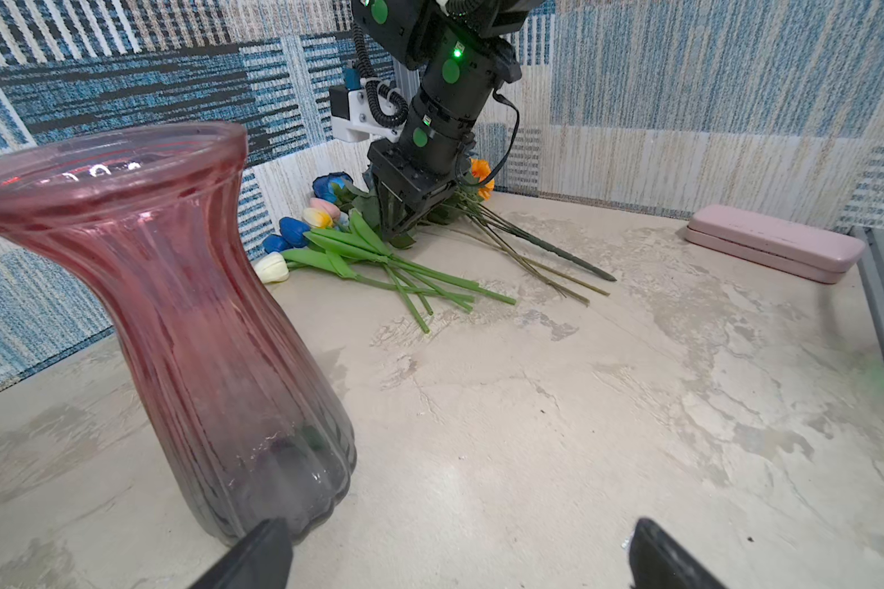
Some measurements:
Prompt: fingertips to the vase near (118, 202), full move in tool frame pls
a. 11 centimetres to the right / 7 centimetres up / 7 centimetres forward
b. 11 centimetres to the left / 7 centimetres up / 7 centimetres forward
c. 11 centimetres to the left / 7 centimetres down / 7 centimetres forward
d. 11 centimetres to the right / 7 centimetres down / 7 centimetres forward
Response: b

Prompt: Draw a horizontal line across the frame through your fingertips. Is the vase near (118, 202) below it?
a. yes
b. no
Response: b

